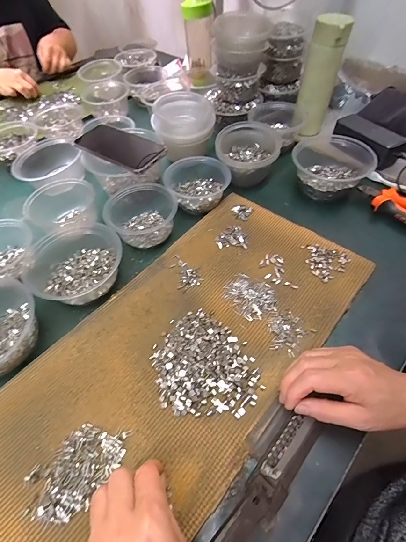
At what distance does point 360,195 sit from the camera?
49.6 cm

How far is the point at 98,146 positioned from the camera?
0.604 meters

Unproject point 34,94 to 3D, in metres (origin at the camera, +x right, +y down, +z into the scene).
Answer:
(-0.449, -0.470, 0.756)

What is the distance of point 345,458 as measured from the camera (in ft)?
0.940

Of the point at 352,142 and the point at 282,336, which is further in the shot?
the point at 352,142

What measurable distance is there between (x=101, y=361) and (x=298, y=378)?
0.776 feet

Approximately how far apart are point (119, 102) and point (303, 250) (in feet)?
2.076

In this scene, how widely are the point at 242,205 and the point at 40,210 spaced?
372 mm

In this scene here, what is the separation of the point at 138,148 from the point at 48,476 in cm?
58.6

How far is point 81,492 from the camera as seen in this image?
27.6 cm

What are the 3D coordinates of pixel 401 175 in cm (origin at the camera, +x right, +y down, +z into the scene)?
(35.4, -17.1, 50.7)

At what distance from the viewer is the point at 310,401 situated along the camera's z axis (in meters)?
0.284

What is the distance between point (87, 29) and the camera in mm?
1369

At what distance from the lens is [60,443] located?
30.6 cm

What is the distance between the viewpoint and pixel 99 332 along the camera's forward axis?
38.3 cm

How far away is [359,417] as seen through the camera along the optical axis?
26.4cm

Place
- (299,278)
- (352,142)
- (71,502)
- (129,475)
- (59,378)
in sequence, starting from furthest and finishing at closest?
(352,142)
(299,278)
(59,378)
(71,502)
(129,475)

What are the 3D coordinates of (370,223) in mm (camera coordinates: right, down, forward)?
(297, -83, 504)

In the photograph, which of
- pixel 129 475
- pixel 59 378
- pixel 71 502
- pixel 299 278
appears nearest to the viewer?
pixel 129 475

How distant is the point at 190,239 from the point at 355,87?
21.76 inches

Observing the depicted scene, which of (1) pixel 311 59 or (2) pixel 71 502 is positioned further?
(1) pixel 311 59

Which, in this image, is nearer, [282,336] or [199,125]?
[282,336]

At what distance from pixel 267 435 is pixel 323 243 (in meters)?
0.286
